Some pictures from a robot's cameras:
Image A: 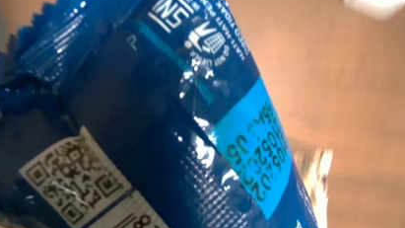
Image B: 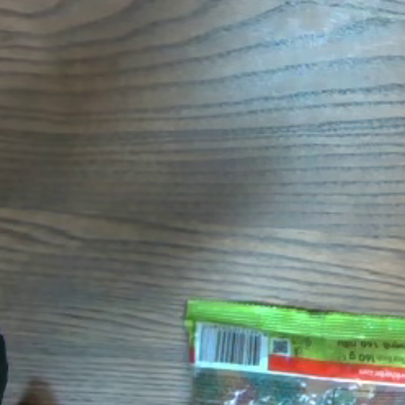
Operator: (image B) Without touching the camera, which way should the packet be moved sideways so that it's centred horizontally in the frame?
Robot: left
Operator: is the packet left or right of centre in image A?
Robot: left
